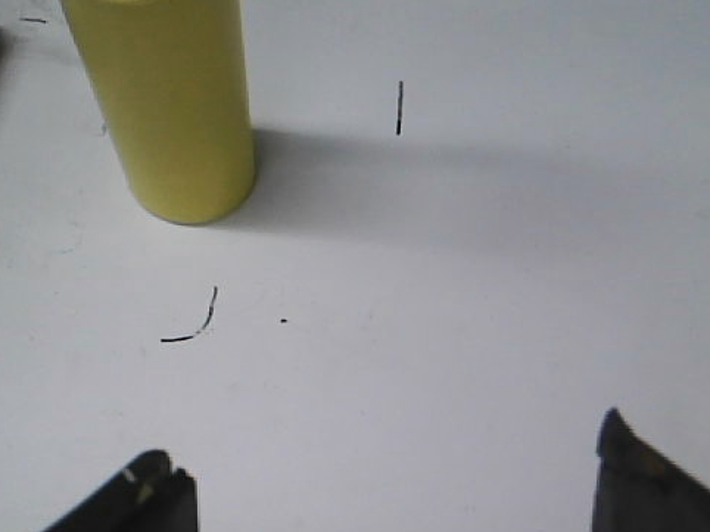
Which direction along each gripper axis, and how far, to get the fingertips on the bottle at [173, 87]?
A: right 8.2 cm, down 4.8 cm, forward 19.0 cm B: left 8.2 cm, up 4.8 cm, forward 19.0 cm C: right 8.2 cm, up 4.8 cm, forward 19.0 cm D: left 8.2 cm, down 4.8 cm, forward 19.0 cm

B: left 8.2 cm, up 4.8 cm, forward 19.0 cm

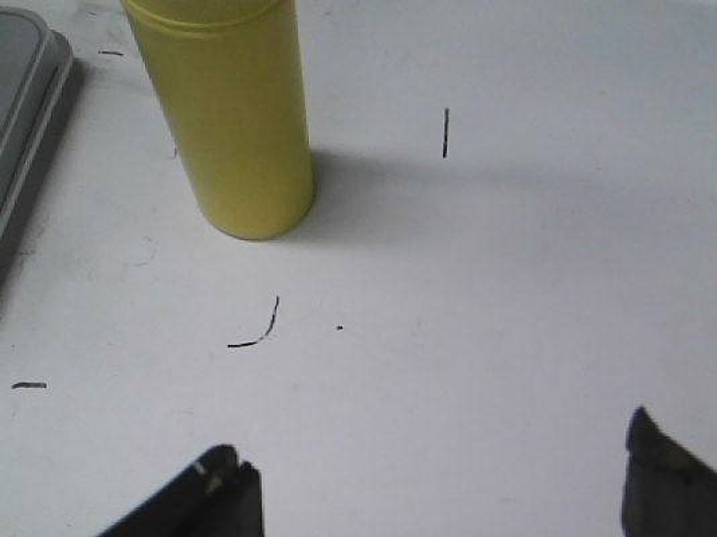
Which direction along each gripper axis, and how far, to get the fingertips on the seasoning bottle at [238, 116]?
A: right 8.3 cm, down 4.8 cm, forward 19.0 cm B: right 8.3 cm, up 4.8 cm, forward 19.0 cm C: left 8.3 cm, down 4.8 cm, forward 19.0 cm D: left 8.3 cm, up 4.8 cm, forward 19.0 cm

D: left 8.3 cm, up 4.8 cm, forward 19.0 cm

